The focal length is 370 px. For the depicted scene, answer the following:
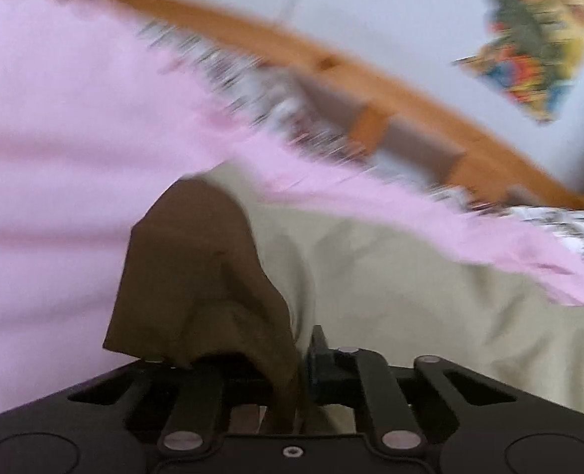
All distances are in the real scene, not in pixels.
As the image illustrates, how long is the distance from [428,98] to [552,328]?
40.3 centimetres

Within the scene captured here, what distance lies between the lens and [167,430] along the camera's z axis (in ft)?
0.201

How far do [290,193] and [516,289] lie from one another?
0.949 ft

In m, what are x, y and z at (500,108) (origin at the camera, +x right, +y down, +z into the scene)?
(0.394, -0.246, 0.601)

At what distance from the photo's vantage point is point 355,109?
1.935 ft

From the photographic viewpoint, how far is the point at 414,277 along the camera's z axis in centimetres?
31.0

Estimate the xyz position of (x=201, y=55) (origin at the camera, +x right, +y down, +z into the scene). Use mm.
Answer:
(-131, -264, 487)

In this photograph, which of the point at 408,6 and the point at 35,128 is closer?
the point at 35,128

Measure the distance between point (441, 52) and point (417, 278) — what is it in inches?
18.78

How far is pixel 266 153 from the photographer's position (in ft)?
1.619

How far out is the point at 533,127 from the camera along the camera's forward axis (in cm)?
60.5

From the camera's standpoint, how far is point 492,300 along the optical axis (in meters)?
0.347

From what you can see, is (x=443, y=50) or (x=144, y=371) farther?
(x=443, y=50)

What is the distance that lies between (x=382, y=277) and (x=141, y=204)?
21.3cm

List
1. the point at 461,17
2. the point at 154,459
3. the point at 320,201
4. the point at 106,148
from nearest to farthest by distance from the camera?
the point at 154,459
the point at 106,148
the point at 320,201
the point at 461,17

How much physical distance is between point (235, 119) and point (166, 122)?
0.487 ft

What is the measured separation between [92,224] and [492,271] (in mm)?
391

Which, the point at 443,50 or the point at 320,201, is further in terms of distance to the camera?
the point at 443,50

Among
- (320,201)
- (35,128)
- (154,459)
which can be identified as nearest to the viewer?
(154,459)

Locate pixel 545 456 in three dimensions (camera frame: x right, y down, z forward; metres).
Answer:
(0.045, 0.038, 0.046)

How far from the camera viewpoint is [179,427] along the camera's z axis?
0.204 ft

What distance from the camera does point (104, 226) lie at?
26.4 cm

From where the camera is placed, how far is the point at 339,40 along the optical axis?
58.8cm
